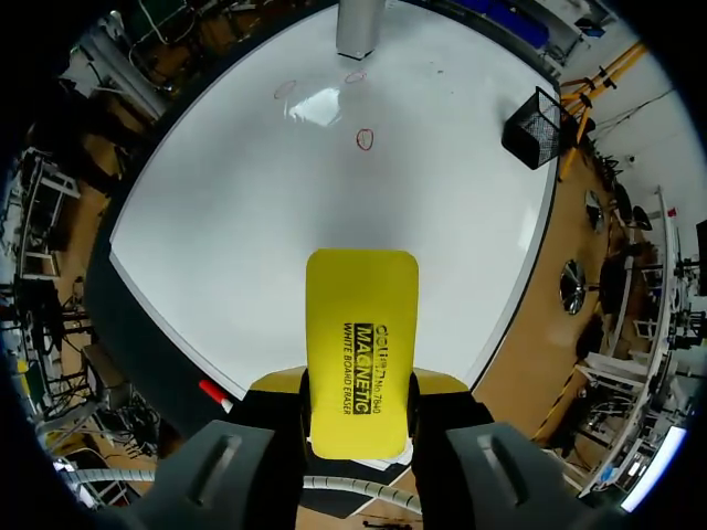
Which sits closer to the camera, point [452, 91] or point [215, 354], in this frame?
=> Point [215, 354]
please estimate depth for point [209, 161]
=> About 241 millimeters
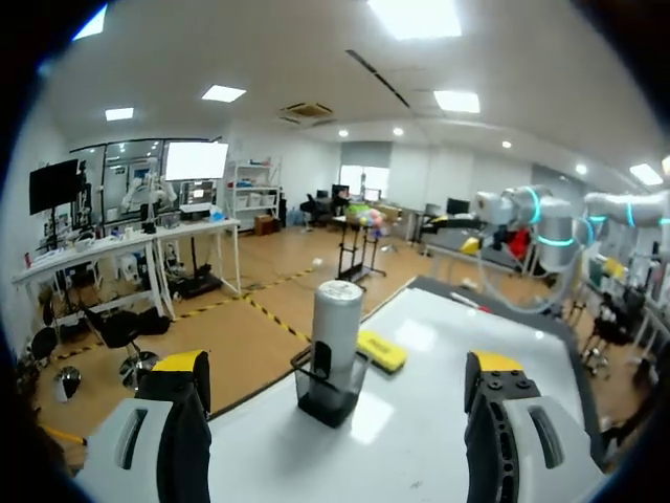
Which sits closer to the camera, point [196, 304] or point [485, 152], in this frame?
=> Point [196, 304]
please estimate depth for point [258, 246]
=> About 3596 millimeters
